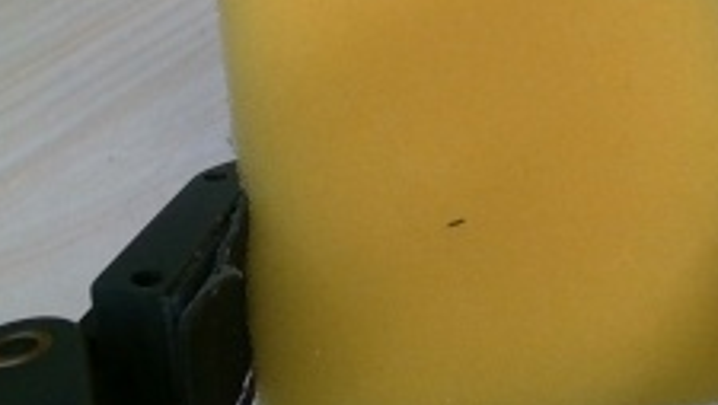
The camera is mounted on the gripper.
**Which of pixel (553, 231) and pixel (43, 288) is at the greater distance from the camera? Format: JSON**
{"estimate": "pixel (43, 288)"}

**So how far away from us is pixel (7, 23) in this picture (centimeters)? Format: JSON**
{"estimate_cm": 23.0}

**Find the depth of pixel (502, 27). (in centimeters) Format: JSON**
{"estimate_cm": 8.7}

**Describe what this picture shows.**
A large yellow object with a small dark mark on it fills most of the view, with a black gripper finger beside it and a pale wood-grain surface behind.

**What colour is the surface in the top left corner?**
Pale, whitish grey

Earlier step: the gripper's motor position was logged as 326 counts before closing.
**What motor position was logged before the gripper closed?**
The logged motor position was 326 counts.

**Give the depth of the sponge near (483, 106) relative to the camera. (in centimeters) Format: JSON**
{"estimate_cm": 8.6}

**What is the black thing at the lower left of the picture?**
Part of the robot's gripper

